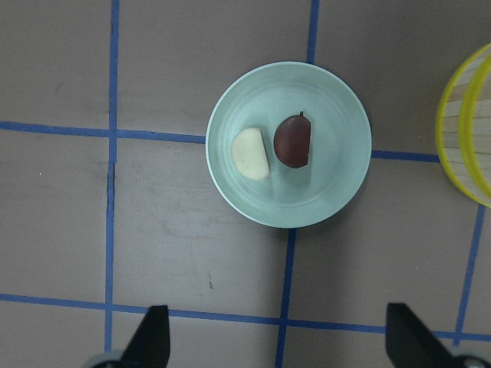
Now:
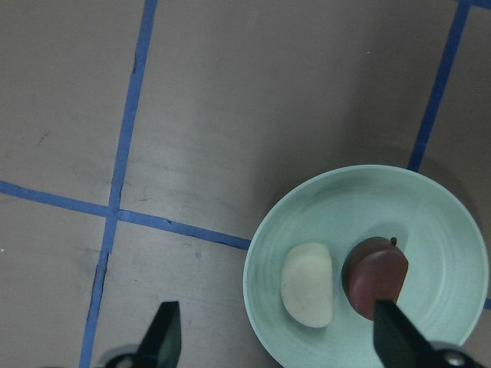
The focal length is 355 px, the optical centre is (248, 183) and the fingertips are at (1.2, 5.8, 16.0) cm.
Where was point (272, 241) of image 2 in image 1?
[224, 133]
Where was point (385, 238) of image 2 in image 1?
[297, 115]
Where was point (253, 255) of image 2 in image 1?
[210, 142]
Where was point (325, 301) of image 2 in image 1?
[261, 159]
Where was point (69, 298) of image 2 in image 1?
[91, 201]
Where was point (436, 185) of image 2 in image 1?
[323, 70]
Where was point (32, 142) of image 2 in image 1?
[51, 93]
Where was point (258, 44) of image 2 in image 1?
out of view
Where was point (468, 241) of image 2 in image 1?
[353, 107]
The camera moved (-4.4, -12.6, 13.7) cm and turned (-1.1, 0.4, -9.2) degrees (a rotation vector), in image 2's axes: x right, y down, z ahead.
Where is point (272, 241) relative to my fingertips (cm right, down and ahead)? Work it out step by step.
Same point in image 1: (224, 133)
Lens distortion: small
With the camera's turn undone = (224, 133) rotated by (1.1, -0.4, 9.2) degrees = (230, 123)
Disparity in y = 123 - 241 = -118 px
Pixels from centre = 123 - 183 = -60 px
Depth = (focal length * move down - pixels from centre * move ahead) / disparity = (355 * (-12.6) - (-60) * 13.7) / (-118) = (-4473 - (-822)) / (-118) = -3651 / (-118) = 30.9 cm
Right of the camera = (x - centre x) * depth / focal length = (272 - 248) * 30.9 / 355 = 2.1 cm
Down from the camera = (y - centre y) * depth / focal length = (241 - 183) * 30.9 / 355 = 5.0 cm
From the fingertips = (right, down, depth) - fingertips = (2.1, 5.0, 30.9) - (1.2, 5.8, 16.0) = (0.9, -0.8, 14.9) cm
Would closing now pinch that exact spot? no
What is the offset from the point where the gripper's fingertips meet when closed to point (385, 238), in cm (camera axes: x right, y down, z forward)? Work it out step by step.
Same point in image 1: (297, 115)
Lens distortion: small
With the camera's turn undone = (297, 115) rotated by (1.1, -0.4, 9.2) degrees = (305, 117)
Disparity in y = 117 - 238 = -121 px
Pixels from centre = 117 - 183 = -66 px
Depth = (focal length * move down - pixels from centre * move ahead) / disparity = (355 * (-12.6) - (-66) * 13.7) / (-121) = (-4473 - (-904.2)) / (-121) = -3568.8 / (-121) = 29.5 cm
Right of the camera = (x - centre x) * depth / focal length = (385 - 248) * 29.5 / 355 = 11.4 cm
Down from the camera = (y - centre y) * depth / focal length = (238 - 183) * 29.5 / 355 = 4.6 cm
From the fingertips = (right, down, depth) - fingertips = (11.4, 4.6, 29.5) - (1.2, 5.8, 16.0) = (10.2, -1.2, 13.5) cm
Would closing now pinch that exact spot? no
